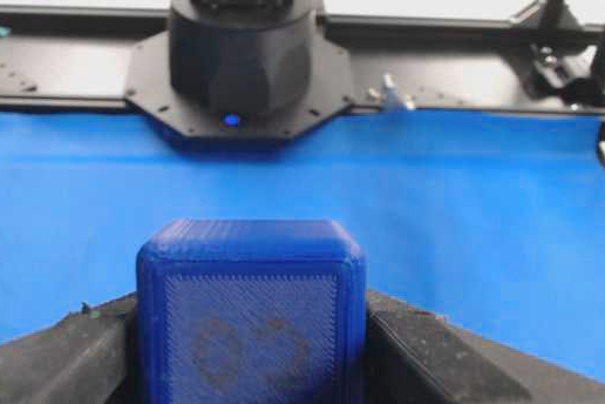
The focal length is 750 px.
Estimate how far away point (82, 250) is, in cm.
50.6
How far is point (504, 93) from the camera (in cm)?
66.1
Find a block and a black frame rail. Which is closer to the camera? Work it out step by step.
Block: at (250, 336), depth ≈ 13.6 cm
Black frame rail: at (469, 89), depth ≈ 66.1 cm
Depths: 13.6 < 66.1
Answer: block
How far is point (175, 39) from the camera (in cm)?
57.8
